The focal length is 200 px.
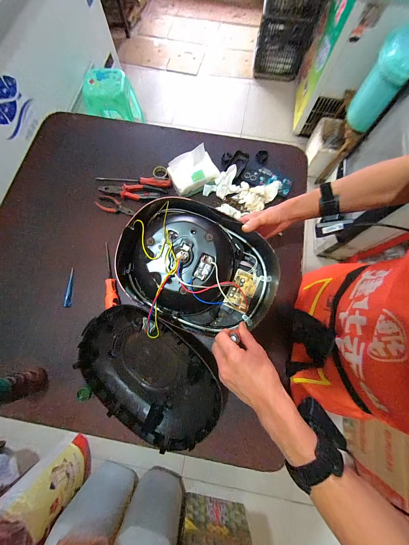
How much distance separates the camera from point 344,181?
0.399 metres

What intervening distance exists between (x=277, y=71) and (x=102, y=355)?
2440mm

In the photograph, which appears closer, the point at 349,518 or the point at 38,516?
the point at 349,518

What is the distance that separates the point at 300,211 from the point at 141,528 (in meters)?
1.292

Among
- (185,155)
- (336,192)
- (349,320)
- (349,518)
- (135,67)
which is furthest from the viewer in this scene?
(135,67)

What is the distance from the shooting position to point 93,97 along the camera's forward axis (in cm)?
126.9

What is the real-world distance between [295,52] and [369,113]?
1.120 metres

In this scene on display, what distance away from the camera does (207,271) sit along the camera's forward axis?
0.413m

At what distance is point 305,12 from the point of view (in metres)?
1.464

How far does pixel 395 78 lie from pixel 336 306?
1.291m

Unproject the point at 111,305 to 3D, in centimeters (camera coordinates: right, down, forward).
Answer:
(-24.6, 8.8, 53.5)

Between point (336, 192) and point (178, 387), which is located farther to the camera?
point (178, 387)

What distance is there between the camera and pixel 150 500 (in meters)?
0.942

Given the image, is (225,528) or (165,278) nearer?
(165,278)

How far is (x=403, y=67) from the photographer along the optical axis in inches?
36.35

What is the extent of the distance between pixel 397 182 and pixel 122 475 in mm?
1601

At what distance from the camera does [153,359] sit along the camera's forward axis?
1.641ft

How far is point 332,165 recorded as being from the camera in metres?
1.383

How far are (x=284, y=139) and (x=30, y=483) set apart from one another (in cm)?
259.1

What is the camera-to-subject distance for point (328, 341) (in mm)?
373

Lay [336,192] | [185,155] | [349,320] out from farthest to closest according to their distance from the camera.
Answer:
[185,155], [336,192], [349,320]

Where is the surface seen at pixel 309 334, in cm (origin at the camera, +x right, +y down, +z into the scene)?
(20.8, 12.4, 40.3)

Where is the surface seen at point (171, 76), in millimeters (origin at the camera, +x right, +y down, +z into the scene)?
(-300, -1788, 1840)
